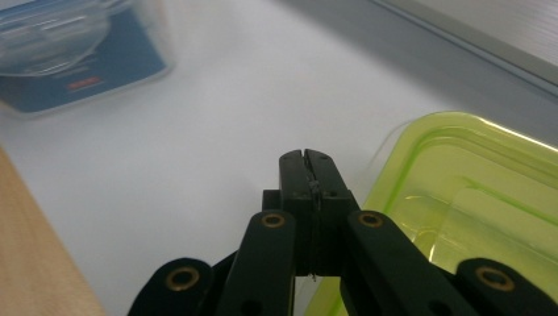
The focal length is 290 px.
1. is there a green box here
yep
